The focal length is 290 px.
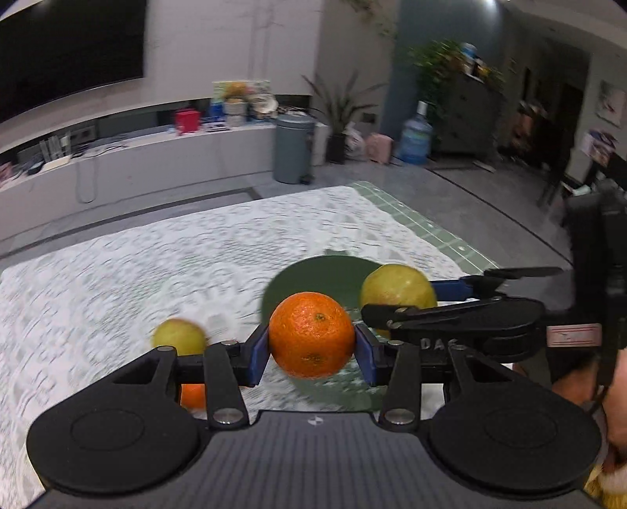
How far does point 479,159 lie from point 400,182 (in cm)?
189.1

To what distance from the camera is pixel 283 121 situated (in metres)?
1.556

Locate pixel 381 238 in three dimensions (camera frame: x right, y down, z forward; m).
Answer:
(0.137, -0.046, 0.580)

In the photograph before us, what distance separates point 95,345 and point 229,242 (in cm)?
29.8

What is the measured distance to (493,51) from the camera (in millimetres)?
2414

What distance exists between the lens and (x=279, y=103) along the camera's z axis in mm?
1889

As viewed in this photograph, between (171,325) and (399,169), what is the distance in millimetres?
2289

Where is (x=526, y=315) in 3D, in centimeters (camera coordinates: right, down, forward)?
(10.2, 2.6, 11.2)

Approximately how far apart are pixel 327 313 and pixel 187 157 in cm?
171.5

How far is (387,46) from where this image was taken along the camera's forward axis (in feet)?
6.361

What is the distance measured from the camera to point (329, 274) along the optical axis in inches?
14.98

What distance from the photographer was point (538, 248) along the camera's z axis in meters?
1.570

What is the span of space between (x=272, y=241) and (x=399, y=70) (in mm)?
2448

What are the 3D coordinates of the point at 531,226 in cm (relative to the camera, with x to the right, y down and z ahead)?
(170.3, -27.3, 182.3)

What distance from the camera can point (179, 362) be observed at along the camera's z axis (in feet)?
0.301

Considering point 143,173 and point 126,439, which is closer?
point 126,439

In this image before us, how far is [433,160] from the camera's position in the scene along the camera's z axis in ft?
8.603

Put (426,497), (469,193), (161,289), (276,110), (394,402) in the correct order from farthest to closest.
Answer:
(469,193) > (276,110) > (161,289) > (394,402) > (426,497)

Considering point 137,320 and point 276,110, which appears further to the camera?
point 276,110

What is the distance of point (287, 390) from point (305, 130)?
1.566 metres

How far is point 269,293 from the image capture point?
316 mm

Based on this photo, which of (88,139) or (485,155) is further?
(485,155)

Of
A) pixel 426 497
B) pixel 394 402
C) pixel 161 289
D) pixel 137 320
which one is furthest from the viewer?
pixel 161 289
